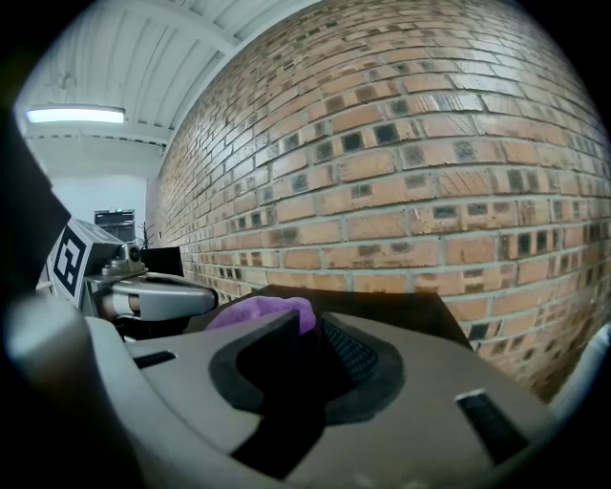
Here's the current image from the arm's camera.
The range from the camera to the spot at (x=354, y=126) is 10.0 inches.
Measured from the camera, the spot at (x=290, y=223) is 14.2 inches away.
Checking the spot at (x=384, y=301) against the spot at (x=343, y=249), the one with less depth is the spot at (x=384, y=301).
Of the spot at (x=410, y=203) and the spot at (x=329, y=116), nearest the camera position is the spot at (x=410, y=203).
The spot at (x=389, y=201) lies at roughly 9.6 inches from the camera.
